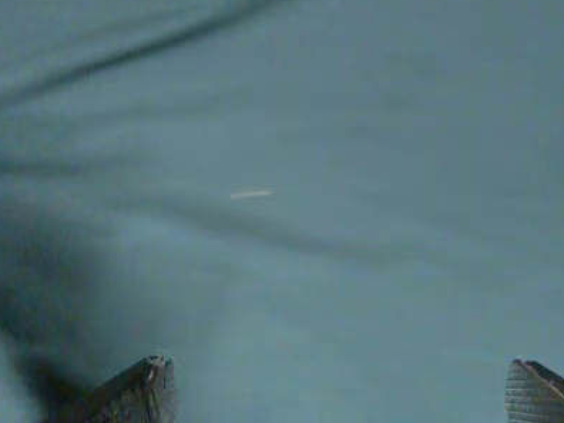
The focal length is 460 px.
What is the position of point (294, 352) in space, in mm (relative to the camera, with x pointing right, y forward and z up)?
(9, 312, -95)

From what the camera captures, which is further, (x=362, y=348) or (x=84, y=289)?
(x=84, y=289)

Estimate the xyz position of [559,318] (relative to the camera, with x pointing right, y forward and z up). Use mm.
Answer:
(167, 260, -65)

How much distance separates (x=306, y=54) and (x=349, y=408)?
0.231 m

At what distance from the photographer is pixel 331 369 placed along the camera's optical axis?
0.307 meters

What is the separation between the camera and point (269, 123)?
0.957ft

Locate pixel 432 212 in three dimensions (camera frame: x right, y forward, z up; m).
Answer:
(0.092, 0.272, -0.001)

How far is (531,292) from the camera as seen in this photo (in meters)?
0.262

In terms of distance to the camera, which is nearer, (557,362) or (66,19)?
(557,362)

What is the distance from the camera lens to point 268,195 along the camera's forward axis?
0.983 ft

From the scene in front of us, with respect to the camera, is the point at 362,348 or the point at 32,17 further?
the point at 32,17

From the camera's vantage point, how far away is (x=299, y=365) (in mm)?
313

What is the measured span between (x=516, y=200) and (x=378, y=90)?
0.104m

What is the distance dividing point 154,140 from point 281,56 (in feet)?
0.331

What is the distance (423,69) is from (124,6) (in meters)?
0.193

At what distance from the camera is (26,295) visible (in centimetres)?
36.4

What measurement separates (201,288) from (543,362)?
22.6cm

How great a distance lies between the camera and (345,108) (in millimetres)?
277

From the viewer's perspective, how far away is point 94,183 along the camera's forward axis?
0.334 metres

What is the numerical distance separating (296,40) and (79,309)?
244 millimetres

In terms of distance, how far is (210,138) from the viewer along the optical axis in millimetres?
304

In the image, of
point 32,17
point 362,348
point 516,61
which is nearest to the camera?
point 516,61

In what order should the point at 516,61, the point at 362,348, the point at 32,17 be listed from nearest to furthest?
the point at 516,61
the point at 362,348
the point at 32,17
